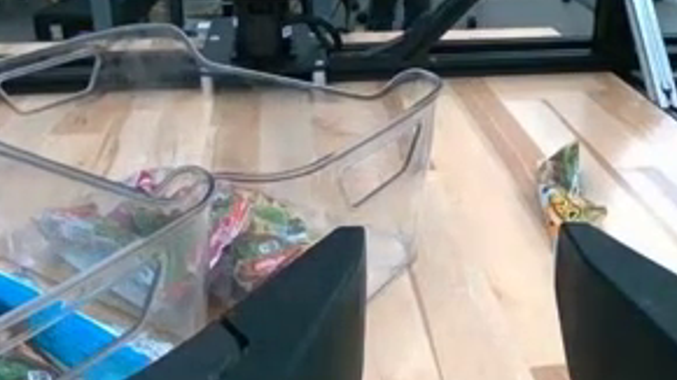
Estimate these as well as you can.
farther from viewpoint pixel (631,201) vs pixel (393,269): pixel (631,201)
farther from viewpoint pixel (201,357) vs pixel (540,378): pixel (540,378)
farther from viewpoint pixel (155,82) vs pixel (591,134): pixel (155,82)
